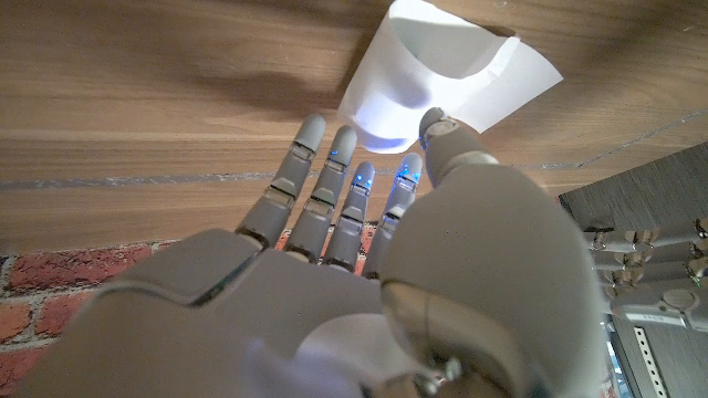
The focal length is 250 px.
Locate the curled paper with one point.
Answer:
(444, 72)

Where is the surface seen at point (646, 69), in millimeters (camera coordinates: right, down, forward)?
(267, -119, 228)

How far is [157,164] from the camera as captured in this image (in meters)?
0.235

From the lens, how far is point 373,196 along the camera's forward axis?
1.431 feet

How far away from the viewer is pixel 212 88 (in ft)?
0.541

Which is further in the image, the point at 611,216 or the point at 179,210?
the point at 611,216

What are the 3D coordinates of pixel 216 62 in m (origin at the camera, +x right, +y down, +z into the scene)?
(-0.086, -0.081, 0.148)

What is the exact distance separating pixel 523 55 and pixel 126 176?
1.211 ft

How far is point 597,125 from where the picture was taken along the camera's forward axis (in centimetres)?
32.5

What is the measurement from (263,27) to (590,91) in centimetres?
30.4

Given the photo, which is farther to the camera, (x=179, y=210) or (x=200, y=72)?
(x=179, y=210)

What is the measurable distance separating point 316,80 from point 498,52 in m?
0.131

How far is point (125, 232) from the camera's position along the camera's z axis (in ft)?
1.294

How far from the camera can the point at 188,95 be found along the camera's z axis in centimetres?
16.7

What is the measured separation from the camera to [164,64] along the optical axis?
14.4 cm

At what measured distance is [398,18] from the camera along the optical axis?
0.459 feet

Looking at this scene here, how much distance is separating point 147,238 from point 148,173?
260mm

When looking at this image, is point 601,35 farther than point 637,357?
No
